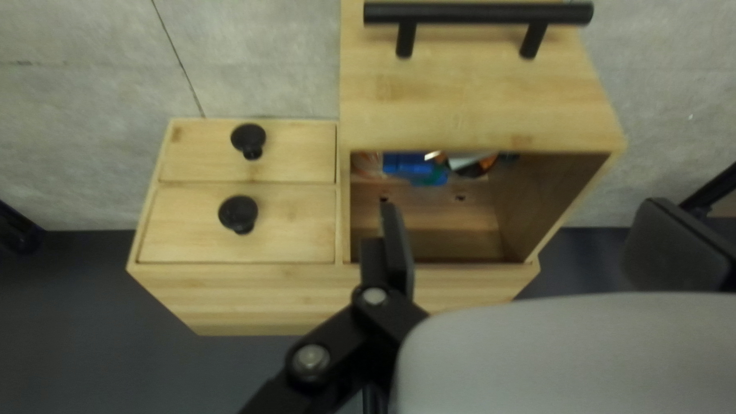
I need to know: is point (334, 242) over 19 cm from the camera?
Yes
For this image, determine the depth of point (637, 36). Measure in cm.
It's 33.4 cm away.
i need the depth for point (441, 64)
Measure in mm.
Looks like 267 mm.
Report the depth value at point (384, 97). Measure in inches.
Its depth is about 9.9 in.
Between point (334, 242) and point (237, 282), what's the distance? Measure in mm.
I get 90 mm.
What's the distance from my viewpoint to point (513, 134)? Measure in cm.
I'd say 24.1 cm.
